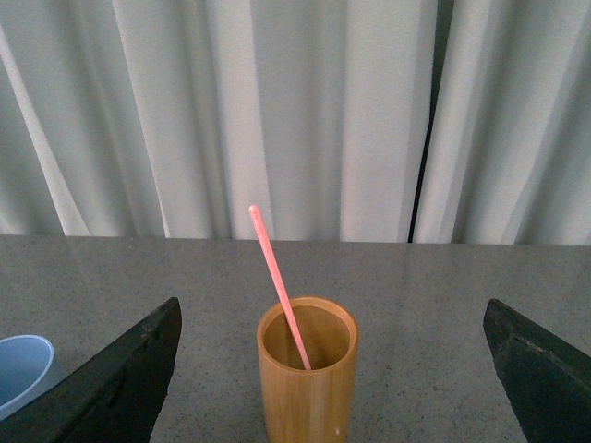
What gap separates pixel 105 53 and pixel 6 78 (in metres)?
0.15

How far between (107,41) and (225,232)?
35.6 centimetres

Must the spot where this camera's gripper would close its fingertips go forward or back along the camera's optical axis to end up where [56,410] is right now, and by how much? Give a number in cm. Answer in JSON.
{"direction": "back", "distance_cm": 3.9}

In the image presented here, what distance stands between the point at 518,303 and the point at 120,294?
565 mm

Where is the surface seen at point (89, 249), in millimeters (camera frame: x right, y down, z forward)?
(-365, 41, 643)

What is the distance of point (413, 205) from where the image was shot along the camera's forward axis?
0.63 metres

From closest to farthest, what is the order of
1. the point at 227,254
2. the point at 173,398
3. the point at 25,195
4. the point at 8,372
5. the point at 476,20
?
1. the point at 8,372
2. the point at 173,398
3. the point at 476,20
4. the point at 227,254
5. the point at 25,195

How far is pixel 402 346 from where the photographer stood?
1.443ft

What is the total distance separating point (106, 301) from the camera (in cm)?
52.4

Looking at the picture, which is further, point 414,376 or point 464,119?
point 464,119

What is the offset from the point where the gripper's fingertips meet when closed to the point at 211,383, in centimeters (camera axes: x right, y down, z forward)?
(-10.0, 14.9, 29.9)

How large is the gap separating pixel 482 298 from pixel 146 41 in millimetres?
579

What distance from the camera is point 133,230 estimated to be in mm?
720

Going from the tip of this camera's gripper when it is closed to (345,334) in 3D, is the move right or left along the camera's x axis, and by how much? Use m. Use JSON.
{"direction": "right", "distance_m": 0.033}

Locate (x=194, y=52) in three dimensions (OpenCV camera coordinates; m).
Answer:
(-0.148, -0.253, 0.530)

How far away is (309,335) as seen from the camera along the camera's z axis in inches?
13.16

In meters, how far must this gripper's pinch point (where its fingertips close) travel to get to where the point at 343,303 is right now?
0.42

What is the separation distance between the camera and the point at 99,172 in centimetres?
61.9

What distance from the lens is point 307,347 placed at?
0.34 metres

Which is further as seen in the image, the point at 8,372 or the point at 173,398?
the point at 173,398

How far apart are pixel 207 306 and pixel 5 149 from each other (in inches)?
18.04

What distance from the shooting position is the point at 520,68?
50.5cm

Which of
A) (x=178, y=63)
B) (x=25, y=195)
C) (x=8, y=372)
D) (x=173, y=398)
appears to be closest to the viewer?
(x=8, y=372)

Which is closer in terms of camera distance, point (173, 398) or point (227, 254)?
point (173, 398)

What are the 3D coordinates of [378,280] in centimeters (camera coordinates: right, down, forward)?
(12.3, 8.1, 55.4)

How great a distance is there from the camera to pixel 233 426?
14.00 inches

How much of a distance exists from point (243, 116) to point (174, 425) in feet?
1.32
